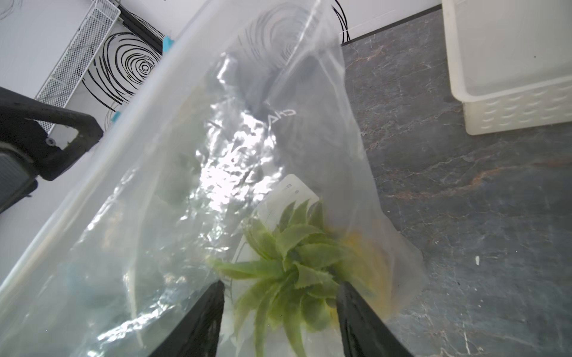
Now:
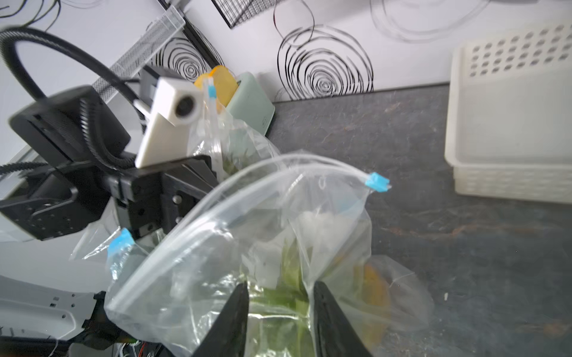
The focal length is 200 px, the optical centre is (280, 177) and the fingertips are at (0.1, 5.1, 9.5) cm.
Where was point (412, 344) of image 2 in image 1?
[447, 324]
